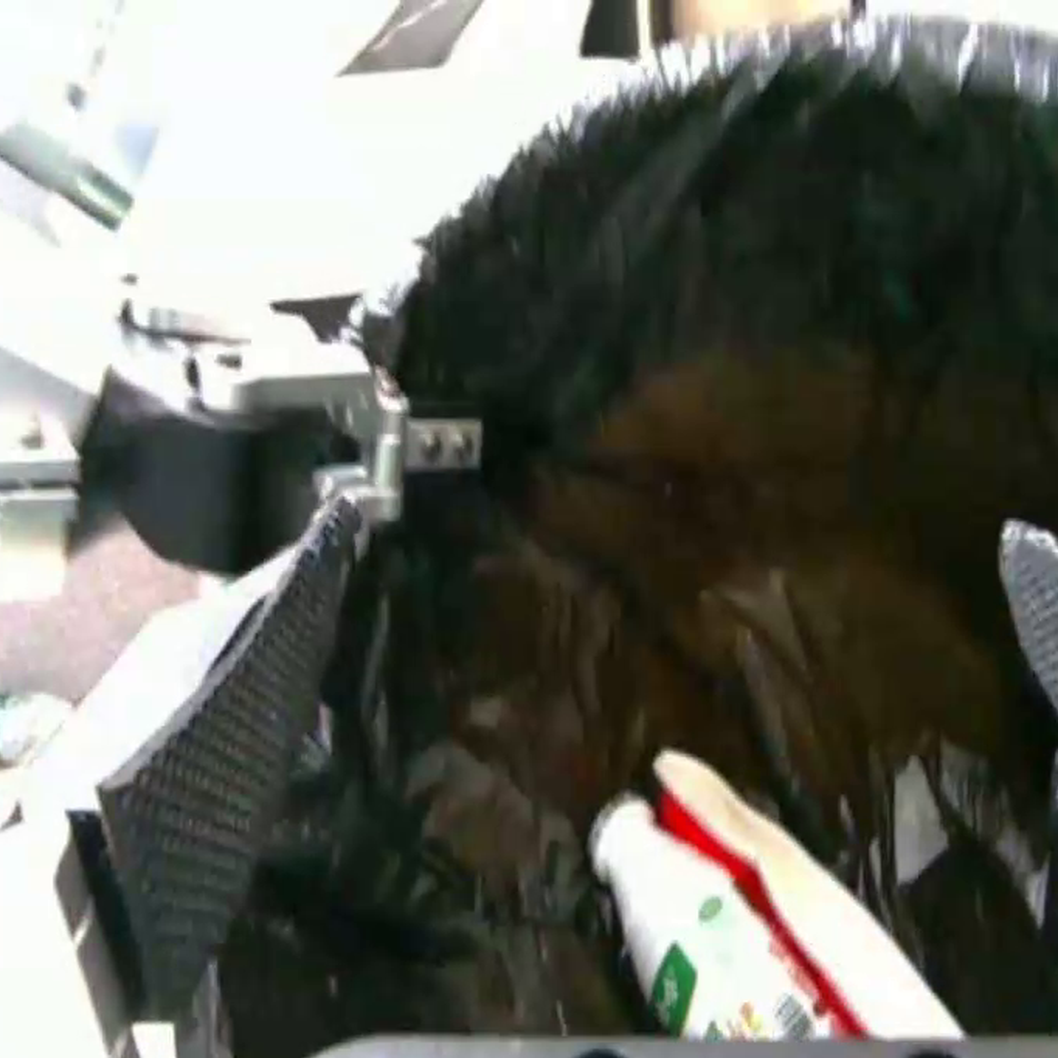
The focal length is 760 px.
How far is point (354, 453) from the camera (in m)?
0.181
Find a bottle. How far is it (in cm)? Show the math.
Pixel: (714, 971)
Edges: (637, 974), (745, 903)
Span in the image = √((745 - 637)² + (974 - 903)²) = 129 px
Physical span ≈ 4.5 cm
Depth = focal length · physical span / span in the image = 760 · 4.5 / 129 = 26.5 cm
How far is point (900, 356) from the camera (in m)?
0.216
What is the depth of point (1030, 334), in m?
0.185
